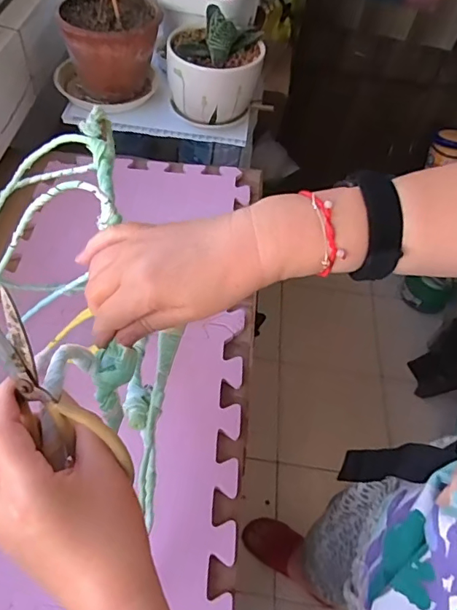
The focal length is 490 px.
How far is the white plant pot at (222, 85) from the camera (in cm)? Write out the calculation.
Opposite edges: (166, 60), (264, 60)
True span ≈ 15.1 cm
Apparent span = 264 - 166 = 98 px
Distance = focal length · true span / apparent span = 490 · 15.1 / 98 = 75.5 cm
